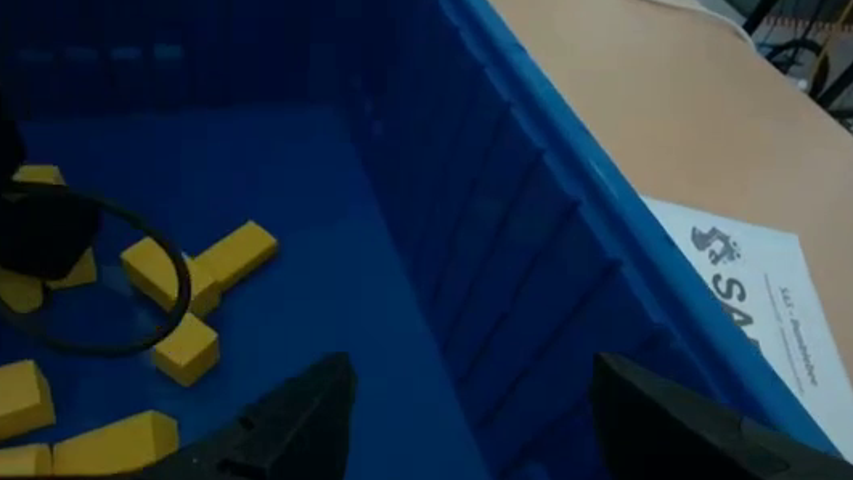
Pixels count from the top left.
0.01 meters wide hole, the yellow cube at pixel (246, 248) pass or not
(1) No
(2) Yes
1
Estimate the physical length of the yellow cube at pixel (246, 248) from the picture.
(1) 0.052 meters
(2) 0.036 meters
1
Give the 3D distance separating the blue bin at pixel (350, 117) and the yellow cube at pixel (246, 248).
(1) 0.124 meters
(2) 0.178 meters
2
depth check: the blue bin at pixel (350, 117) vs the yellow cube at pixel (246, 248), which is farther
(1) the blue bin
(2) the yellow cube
1
